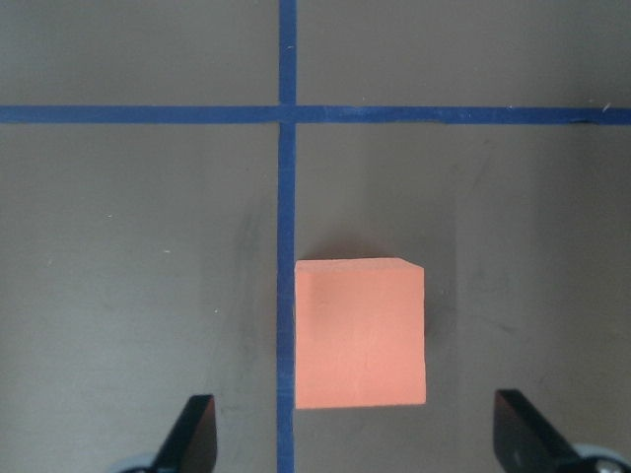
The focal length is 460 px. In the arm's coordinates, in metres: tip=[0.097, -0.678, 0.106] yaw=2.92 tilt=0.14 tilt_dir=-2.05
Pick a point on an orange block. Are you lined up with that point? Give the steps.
Orange block: at (360, 337)
Where the gripper would land: (341, 368)
Error right in the picture ≈ 0.009 m
Error up in the picture ≈ 0.014 m
Picture right, in the arm's axes = (cos(yaw), sin(yaw)) = (cos(2.92), sin(2.92)) = (-0.976, 0.220)
Picture up, in the arm's axes = (-sin(yaw), cos(yaw)) = (-0.220, -0.976)
Move = error right × picture right + error up × picture up = 0.009 × (-0.976, 0.220) + 0.014 × (-0.220, -0.976) = (-0.012, -0.012) m
New position = tip + move = (0.097, -0.678) + (-0.012, -0.012) = (0.085, -0.690) m
Distance to move = √((-0.012)² + (-0.012)²) = 0.017 m
Lined up (within 0.02 m)? 0.017 < 0.02, so yes
